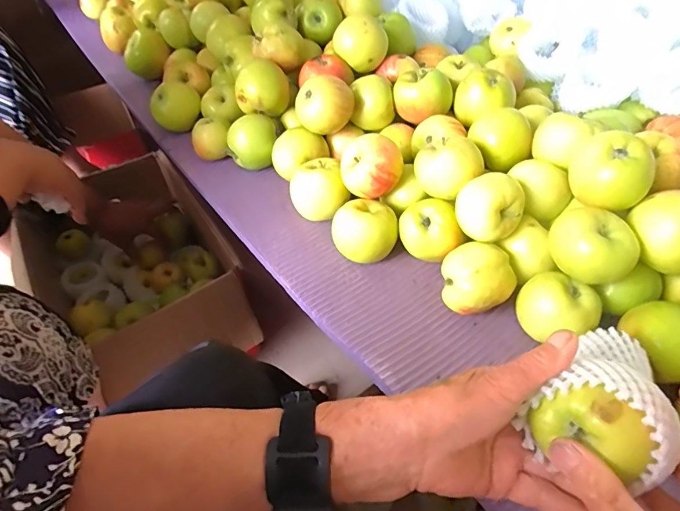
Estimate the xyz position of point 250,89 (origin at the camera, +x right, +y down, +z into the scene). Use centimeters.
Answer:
(-10.6, -19.7, 51.9)

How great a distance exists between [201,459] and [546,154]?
1.258 feet

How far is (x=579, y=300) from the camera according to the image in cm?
36.2

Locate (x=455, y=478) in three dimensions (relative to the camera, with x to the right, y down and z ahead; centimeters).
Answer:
(6.6, 12.7, 24.9)

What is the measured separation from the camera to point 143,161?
0.913 meters

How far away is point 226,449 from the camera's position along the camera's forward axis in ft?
0.810

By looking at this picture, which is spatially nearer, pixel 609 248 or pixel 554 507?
pixel 554 507

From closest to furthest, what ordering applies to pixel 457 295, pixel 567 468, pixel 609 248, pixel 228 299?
1. pixel 567 468
2. pixel 609 248
3. pixel 457 295
4. pixel 228 299

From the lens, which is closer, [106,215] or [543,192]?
[543,192]

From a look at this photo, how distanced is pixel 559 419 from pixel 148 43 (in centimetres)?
76.3

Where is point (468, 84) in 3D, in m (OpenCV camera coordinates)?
(0.145, -0.193, 0.494)

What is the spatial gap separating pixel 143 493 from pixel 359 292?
25.2 centimetres

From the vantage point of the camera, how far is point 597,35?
55.6cm

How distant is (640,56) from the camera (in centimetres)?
53.1

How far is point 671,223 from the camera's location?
0.341m

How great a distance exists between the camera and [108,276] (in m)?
0.860

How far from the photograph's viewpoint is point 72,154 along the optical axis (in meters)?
1.098

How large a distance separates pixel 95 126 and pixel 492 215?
1.149 m

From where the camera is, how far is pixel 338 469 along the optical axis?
240mm

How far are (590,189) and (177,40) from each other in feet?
2.123

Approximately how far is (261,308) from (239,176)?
16.46 inches

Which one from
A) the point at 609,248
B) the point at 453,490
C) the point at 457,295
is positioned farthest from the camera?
the point at 457,295

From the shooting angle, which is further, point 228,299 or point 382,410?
point 228,299
